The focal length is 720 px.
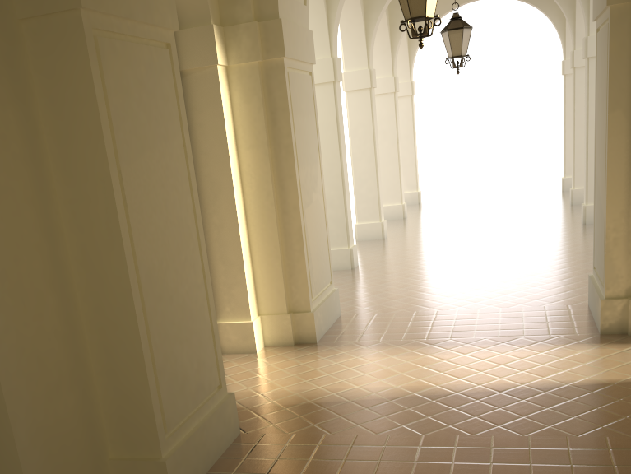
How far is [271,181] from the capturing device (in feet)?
30.6

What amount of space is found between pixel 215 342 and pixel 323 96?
8755 mm

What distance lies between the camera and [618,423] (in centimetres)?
610

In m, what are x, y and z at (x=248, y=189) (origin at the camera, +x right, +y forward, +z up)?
(-0.87, 9.43, 0.59)

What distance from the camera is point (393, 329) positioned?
9.85 meters

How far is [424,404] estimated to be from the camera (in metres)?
6.98

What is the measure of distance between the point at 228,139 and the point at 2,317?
16.6 ft

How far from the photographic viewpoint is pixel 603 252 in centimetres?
878

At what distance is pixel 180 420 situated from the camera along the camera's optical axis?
5.63m

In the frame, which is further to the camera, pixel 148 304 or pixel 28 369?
pixel 148 304

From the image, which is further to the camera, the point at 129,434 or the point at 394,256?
the point at 394,256

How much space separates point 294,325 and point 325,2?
23.0ft

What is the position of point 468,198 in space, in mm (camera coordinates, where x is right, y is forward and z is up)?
(5246, 25642, 1248)

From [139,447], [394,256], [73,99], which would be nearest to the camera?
[73,99]

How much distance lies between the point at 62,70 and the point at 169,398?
96.3 inches

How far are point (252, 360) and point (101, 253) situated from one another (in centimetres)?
430

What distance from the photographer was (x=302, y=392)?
7.67 m

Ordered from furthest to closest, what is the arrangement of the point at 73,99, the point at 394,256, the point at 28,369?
the point at 394,256
the point at 73,99
the point at 28,369

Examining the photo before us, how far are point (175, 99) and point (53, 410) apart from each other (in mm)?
2718

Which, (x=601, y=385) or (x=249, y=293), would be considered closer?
(x=601, y=385)

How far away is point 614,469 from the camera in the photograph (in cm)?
528

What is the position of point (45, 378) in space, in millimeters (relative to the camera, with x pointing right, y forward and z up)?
(-1833, 4742, -949)

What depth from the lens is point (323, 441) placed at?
6314 mm
